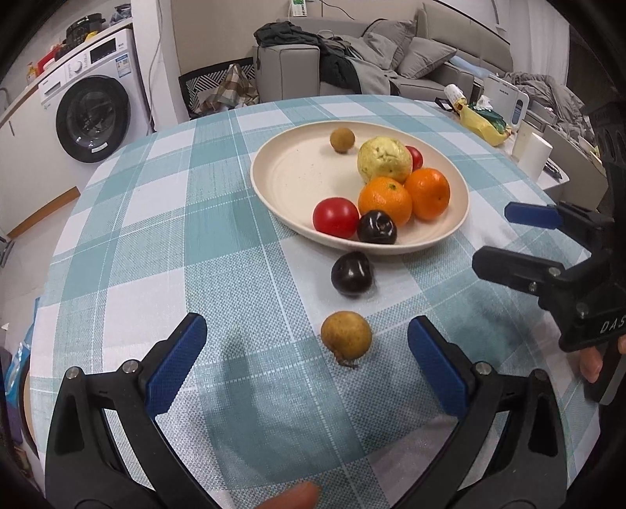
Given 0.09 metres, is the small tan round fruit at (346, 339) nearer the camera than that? no
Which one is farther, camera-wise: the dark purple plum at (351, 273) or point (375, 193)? point (375, 193)
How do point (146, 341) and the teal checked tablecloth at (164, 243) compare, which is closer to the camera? point (146, 341)
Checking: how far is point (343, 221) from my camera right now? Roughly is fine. 0.18 metres
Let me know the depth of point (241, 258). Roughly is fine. 0.20 metres
